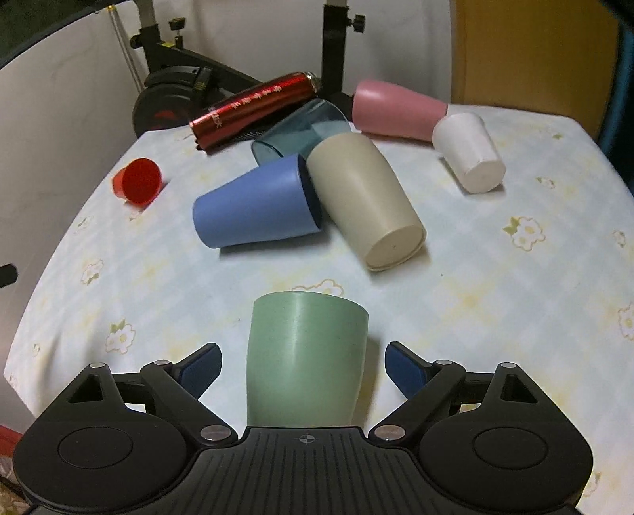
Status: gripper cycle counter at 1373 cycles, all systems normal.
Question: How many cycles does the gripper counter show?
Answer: 1373 cycles

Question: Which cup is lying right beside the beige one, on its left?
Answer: The blue cup

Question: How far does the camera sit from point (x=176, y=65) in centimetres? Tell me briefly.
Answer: That's 66.2 cm.

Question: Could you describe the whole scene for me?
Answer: A black gripper reaches over a table covered with a pale checked, flowery cloth. An upright green cup stands between its jaws, while blue, beige, pink, white, red and clear bluish cups lie on their sides further back with a shiny red cylinder. Behind the table are a pale wall, black metal equipment and a yellowish-brown panel.

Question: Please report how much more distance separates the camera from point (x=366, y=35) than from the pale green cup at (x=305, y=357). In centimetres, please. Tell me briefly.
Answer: 59.7 cm.

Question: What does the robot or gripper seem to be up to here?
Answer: It seems to be picking up or sorting cups on a table.

